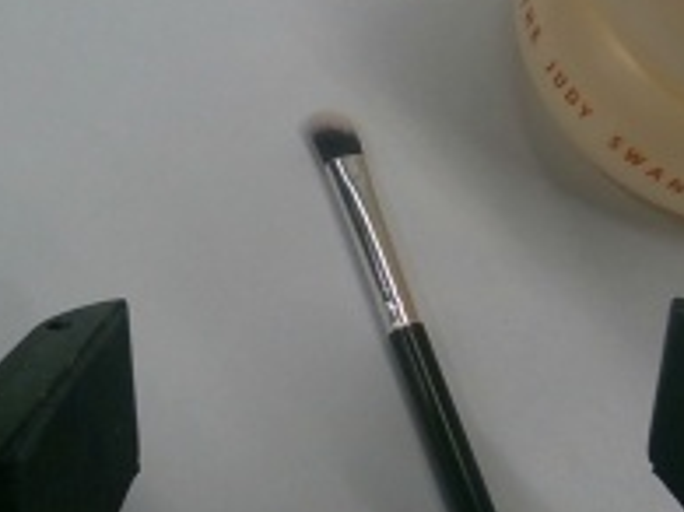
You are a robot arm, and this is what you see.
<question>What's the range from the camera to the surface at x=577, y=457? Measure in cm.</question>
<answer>Roughly 15.1 centimeters.</answer>
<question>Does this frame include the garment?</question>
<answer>Nope.</answer>
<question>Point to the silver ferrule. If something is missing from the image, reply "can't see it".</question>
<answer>x=377, y=247</answer>
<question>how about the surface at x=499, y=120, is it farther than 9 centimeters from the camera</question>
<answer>Yep.</answer>
